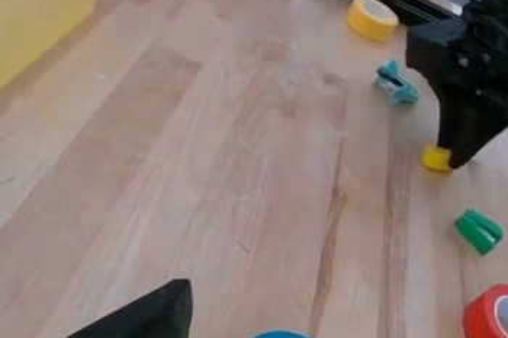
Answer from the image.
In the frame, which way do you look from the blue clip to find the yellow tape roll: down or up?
Up

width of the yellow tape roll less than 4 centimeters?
Nope

